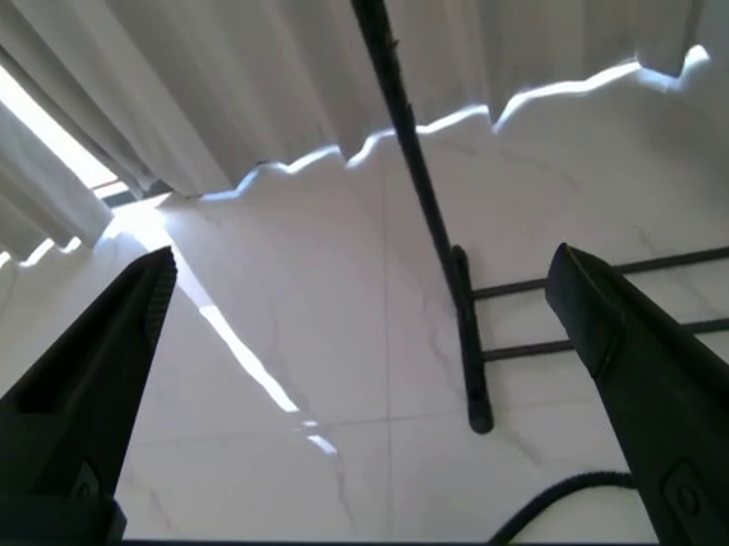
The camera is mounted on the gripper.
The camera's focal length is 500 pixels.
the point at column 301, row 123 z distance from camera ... 141 centimeters
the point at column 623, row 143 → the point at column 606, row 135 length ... 5 centimeters
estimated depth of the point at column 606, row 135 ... 120 centimeters
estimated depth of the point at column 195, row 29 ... 119 centimeters
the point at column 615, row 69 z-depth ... 130 centimeters
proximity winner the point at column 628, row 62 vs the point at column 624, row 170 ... the point at column 624, row 170
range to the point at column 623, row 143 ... 117 centimeters
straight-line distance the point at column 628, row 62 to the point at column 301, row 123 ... 86 centimeters
